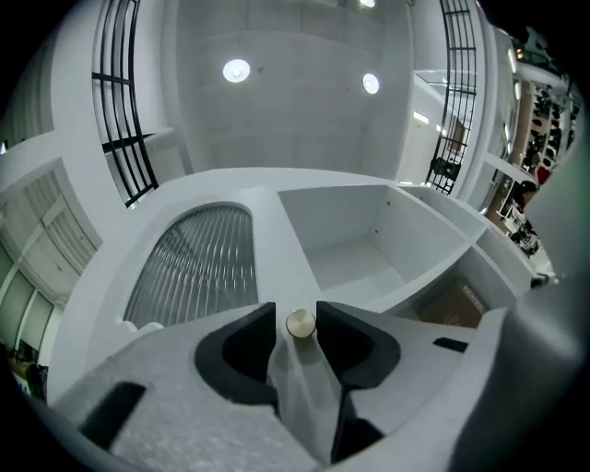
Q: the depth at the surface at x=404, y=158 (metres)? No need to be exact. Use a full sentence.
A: In this image, the depth of the surface at x=404, y=158 is roughly 4.0 m.
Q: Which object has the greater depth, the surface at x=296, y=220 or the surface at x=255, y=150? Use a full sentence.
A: Depth comparison of the surface at x=296, y=220 and the surface at x=255, y=150: the farther is the surface at x=255, y=150.
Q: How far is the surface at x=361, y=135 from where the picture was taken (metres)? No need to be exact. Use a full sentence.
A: Looking through the camera, the surface at x=361, y=135 is about 3.8 m away.
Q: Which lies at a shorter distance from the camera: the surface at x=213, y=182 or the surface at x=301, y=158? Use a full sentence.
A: In this photo, of the surface at x=213, y=182 and the surface at x=301, y=158, the one closer to the camera is the surface at x=213, y=182.
